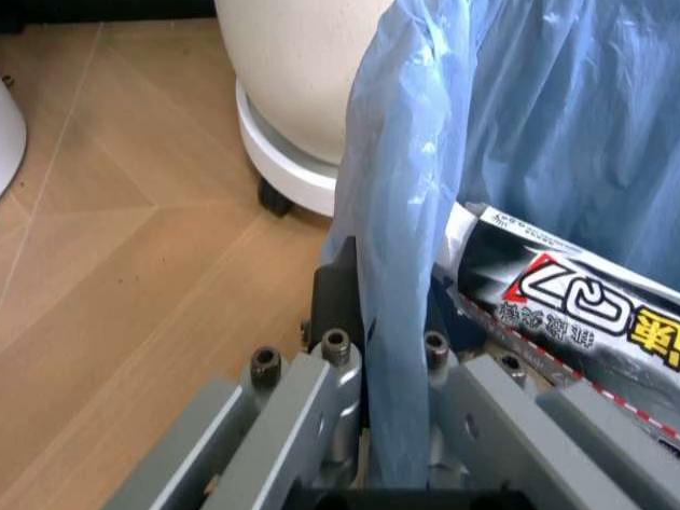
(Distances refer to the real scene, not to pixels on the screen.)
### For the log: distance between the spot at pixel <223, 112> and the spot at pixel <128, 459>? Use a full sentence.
The real-world distance between the spot at pixel <223, 112> and the spot at pixel <128, 459> is approximately 492 mm.

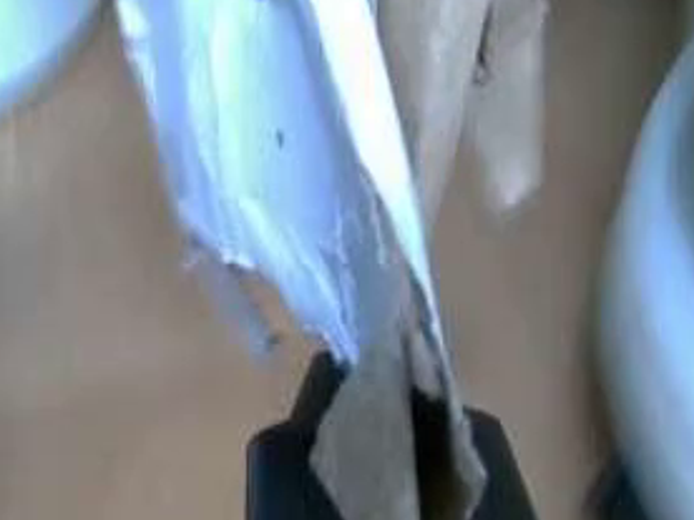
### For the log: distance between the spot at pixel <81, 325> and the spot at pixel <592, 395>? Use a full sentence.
The real-world distance between the spot at pixel <81, 325> and the spot at pixel <592, 395> is approximately 269 mm.

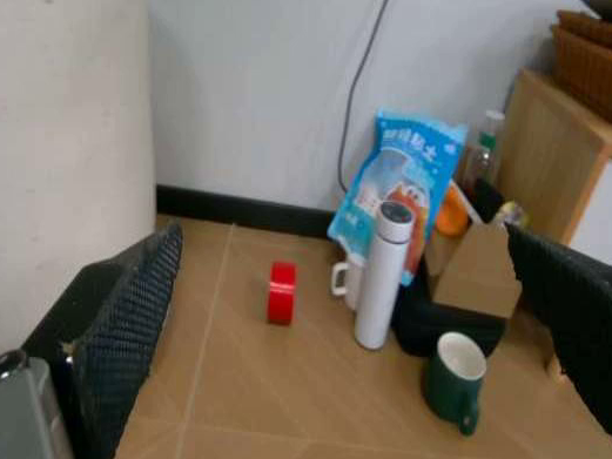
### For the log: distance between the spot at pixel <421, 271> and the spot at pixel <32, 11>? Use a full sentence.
The real-world distance between the spot at pixel <421, 271> and the spot at pixel <32, 11> is approximately 675 mm.

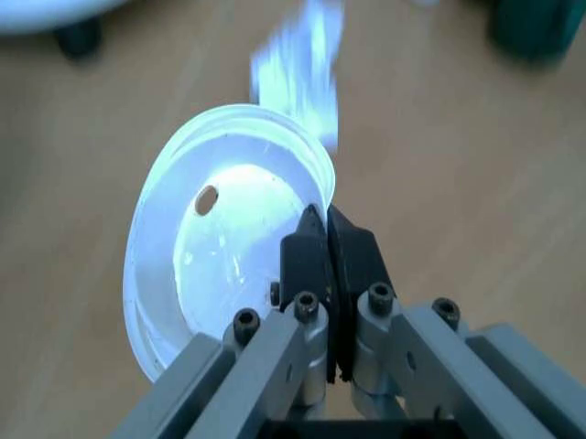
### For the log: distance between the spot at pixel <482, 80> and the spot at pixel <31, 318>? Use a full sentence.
The real-world distance between the spot at pixel <482, 80> and the spot at pixel <31, 318> is approximately 584 mm.

